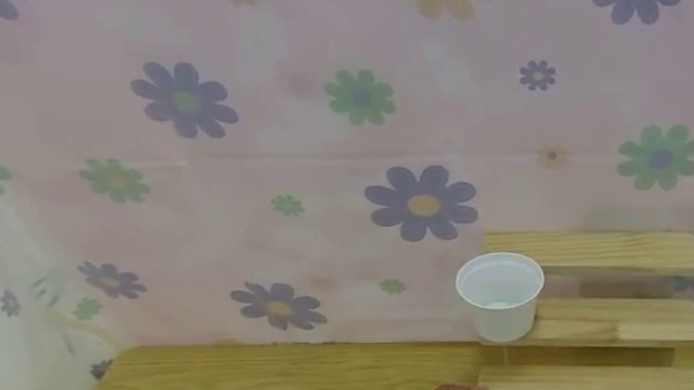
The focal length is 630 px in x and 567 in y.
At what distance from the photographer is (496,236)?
22.65 inches

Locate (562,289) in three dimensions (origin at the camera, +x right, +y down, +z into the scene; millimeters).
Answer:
(217, 106, 619)

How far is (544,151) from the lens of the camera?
51.3cm

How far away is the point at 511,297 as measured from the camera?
515 mm

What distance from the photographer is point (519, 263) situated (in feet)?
1.685

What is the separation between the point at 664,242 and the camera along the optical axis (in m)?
0.525

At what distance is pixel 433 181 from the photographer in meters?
0.559

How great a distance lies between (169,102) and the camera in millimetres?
559

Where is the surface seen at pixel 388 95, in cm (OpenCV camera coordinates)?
(3.3, -8.4, 51.1)

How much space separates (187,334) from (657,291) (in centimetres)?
53.0

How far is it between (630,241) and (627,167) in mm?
84

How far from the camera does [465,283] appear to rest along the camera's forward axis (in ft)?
1.725

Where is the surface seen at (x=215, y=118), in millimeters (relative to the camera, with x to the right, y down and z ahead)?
(-96, -63, 558)

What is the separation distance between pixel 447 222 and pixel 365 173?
0.090 m

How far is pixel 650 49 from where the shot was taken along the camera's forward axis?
43.7 centimetres
